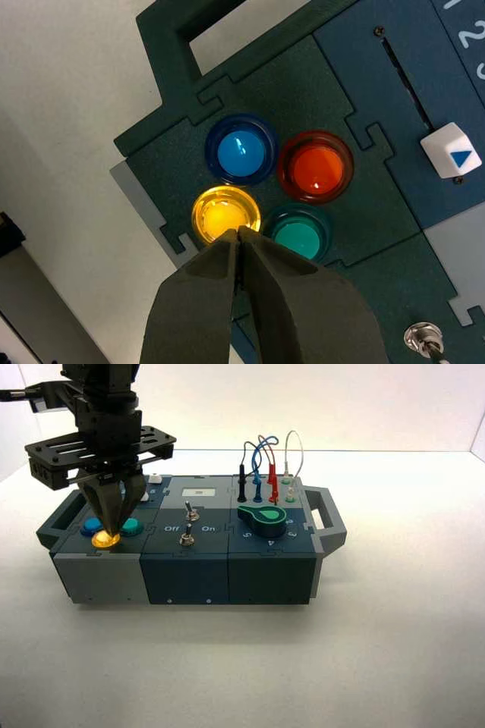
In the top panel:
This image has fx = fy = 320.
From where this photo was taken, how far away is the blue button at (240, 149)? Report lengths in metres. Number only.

0.138

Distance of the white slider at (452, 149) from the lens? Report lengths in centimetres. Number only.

12.1

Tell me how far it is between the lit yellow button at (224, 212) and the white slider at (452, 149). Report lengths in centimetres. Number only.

9.3

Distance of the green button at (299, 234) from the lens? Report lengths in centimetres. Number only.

14.4

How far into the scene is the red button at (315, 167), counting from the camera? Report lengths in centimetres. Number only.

13.6

